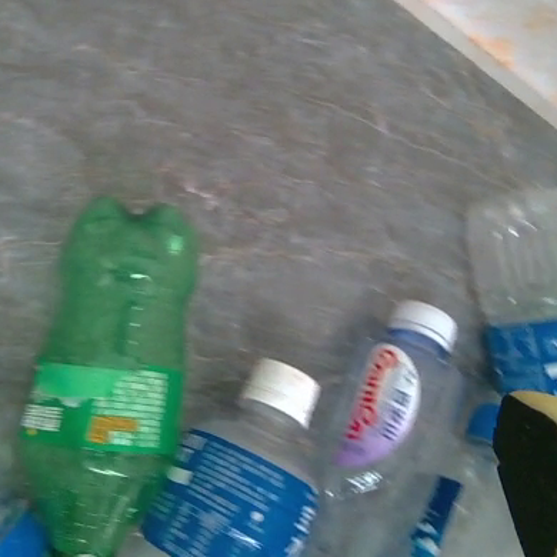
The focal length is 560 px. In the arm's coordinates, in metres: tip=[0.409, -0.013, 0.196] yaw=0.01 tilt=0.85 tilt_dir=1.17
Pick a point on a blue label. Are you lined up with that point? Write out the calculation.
Blue label: at (227, 503)
Where the gripper would land if lowered vertically: (82, 407)
Gap right in the picture ≈ 0.057 m
Gap up in the picture ≈ -0.035 m
Picture right, in the arm's axes = (cos(yaw), sin(yaw)) = (cos(0.01), sin(0.01)) = (1.000, 0.010)
Picture up, in the arm's axes = (-sin(yaw), cos(yaw)) = (-0.010, 1.000)
Move = gap right * picture right + gap up * picture up = 0.057 * (1.000, 0.010) + (-0.035) * (-0.010, 1.000) = (0.057, -0.034) m
Goal = tip + move = (0.409, -0.013) + (0.057, -0.034) = (0.466, -0.047) m
Distance to move = sqrt(0.057^2 + (-0.034)^2) = 0.066 m
Lined up (within 0.02 m)? 0.066 >= 0.02, so no
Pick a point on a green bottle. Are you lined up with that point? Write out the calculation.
Green bottle: at (104, 407)
Where the gripper would land if lowered vertically: (82, 407)
Gap right in the picture ≈ 0.008 m
Gap up in the picture ≈ 0.000 m
Picture right, in the arm's axes = (cos(yaw), sin(yaw)) = (cos(0.01), sin(0.01)) = (1.000, 0.010)
Picture up, in the arm's axes = (-sin(yaw), cos(yaw)) = (-0.010, 1.000)
Move = gap right * picture right + gap up * picture up = 0.008 * (1.000, 0.010) + 0.000 * (-0.010, 1.000) = (0.008, 0.000) m
Goal = tip + move = (0.409, -0.013) + (0.008, 0.000) = (0.417, -0.013) m
Distance to move = sqrt(0.008^2 + 0.000^2) = 0.008 m
Lined up (within 0.02 m)? 0.008 < 0.02, so yes
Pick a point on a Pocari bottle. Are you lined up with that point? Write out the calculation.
Pocari bottle: at (552, 343)
Where the gripper would land if lowered vertically: (82, 407)
Gap right in the picture ≈ 0.249 m
Gap up in the picture ≈ 0.030 m
Picture right, in the arm's axes = (cos(yaw), sin(yaw)) = (cos(0.01), sin(0.01)) = (1.000, 0.010)
Picture up, in the arm's axes = (-sin(yaw), cos(yaw)) = (-0.010, 1.000)
Move = gap right * picture right + gap up * picture up = 0.249 * (1.000, 0.010) + 0.030 * (-0.010, 1.000) = (0.249, 0.032) m
Goal = tip + move = (0.409, -0.013) + (0.249, 0.032) = (0.658, 0.019) m
Distance to move = sqrt(0.249^2 + 0.032^2) = 0.251 m
Lined up (within 0.02 m)? 0.251 >= 0.02, so no
